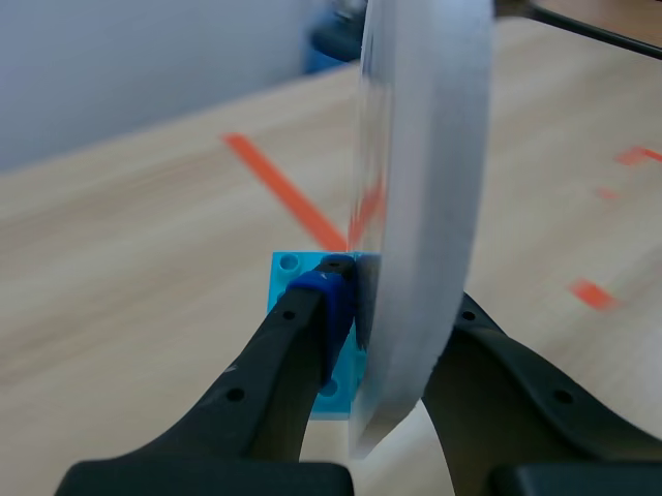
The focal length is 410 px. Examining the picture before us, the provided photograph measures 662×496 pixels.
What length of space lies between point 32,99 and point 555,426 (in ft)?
3.737

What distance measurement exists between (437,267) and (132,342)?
23.7cm

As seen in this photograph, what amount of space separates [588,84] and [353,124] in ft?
0.987

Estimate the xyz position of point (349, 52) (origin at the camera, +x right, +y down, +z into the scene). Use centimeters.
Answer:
(4.9, -70.0, 138.6)

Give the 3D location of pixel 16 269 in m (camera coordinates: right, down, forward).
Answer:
(-0.235, 0.010, 0.296)

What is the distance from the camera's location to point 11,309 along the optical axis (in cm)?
27.2

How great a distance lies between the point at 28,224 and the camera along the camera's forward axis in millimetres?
328

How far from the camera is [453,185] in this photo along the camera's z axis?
6.8 cm

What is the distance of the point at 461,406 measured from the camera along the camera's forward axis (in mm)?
114

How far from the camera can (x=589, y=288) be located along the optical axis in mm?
278

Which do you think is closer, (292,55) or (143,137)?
(143,137)

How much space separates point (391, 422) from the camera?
11.0cm

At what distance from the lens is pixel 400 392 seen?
0.323 ft

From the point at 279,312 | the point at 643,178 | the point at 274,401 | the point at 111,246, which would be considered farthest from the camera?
the point at 643,178

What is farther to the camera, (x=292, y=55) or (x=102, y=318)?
(x=292, y=55)

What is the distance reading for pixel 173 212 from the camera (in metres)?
0.336

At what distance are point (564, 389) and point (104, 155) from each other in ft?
1.409
